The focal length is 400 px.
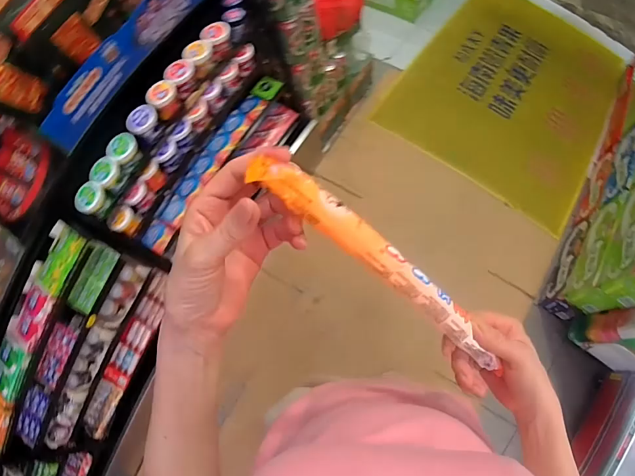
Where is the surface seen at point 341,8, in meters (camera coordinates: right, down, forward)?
(0.057, -0.671, 1.032)

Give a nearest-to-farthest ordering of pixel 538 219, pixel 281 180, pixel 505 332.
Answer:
1. pixel 281 180
2. pixel 505 332
3. pixel 538 219

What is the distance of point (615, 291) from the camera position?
786mm

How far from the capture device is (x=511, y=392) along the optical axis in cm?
32.3

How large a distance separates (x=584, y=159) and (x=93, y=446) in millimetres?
2057

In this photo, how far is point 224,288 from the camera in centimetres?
28.0

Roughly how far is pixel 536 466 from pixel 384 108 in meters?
1.37

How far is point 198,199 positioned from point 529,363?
307 millimetres

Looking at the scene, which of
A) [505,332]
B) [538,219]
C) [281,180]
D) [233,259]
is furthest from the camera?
[538,219]

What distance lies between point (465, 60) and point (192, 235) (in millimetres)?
1644

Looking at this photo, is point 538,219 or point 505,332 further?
point 538,219

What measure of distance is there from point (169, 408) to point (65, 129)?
55.2 centimetres

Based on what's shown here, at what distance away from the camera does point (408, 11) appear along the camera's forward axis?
1540 mm

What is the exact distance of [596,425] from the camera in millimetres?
1014

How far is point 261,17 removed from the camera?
85.8 centimetres

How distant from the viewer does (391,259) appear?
0.929ft

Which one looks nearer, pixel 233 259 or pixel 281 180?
pixel 281 180

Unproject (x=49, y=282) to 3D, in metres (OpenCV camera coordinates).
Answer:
(-0.546, 0.068, 0.686)

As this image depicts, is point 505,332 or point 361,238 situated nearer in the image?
point 361,238

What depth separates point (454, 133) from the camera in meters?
1.41

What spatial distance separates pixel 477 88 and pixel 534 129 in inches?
11.09

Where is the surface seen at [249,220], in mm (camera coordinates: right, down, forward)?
(-39, -11, 233)

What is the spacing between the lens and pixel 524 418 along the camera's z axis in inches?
12.70
